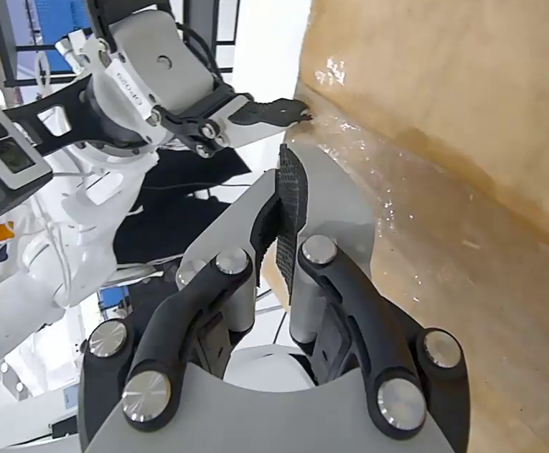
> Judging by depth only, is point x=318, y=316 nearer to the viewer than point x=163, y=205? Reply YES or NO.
YES
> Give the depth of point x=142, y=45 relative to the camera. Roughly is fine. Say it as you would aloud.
one hundred seventy-two millimetres
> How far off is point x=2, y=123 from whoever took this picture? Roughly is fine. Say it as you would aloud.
one hundred sixty-six millimetres
